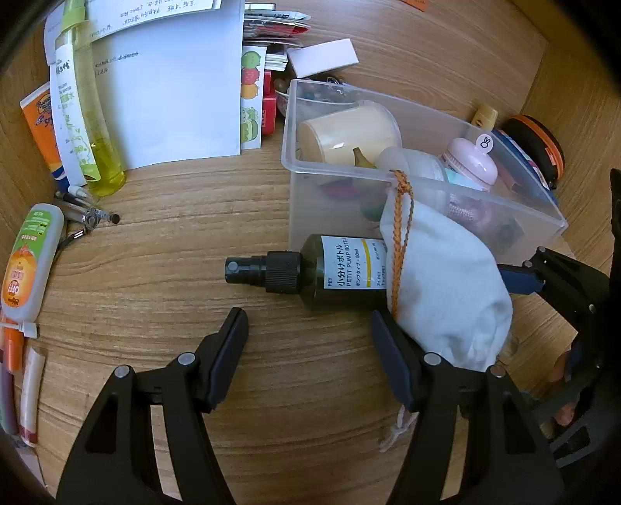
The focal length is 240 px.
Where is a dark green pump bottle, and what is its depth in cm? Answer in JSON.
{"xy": [335, 272], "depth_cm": 10.6}
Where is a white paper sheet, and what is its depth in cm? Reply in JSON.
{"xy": [167, 76], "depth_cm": 13.4}
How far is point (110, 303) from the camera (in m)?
0.111
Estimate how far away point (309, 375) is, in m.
0.111
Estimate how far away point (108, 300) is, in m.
0.112
